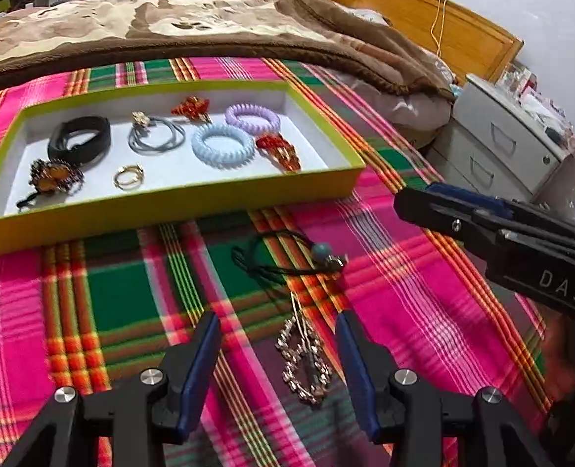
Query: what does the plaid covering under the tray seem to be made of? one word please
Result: fabric
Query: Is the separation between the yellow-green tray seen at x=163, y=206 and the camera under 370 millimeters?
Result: yes
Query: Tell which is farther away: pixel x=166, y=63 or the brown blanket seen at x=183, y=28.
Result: brown blanket seen at x=183, y=28
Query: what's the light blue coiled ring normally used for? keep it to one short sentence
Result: it looks like a hair tie, which is used for holding hair back.
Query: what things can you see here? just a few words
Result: tray, hair ties, small trinkets, plaid cloth, blanket, drawers, black gripper
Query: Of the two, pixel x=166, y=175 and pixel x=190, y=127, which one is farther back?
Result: pixel x=190, y=127
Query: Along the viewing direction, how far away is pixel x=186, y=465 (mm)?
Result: 101
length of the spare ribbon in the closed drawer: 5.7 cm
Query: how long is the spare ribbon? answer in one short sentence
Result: the spare ribbon is 5.7 cm long.
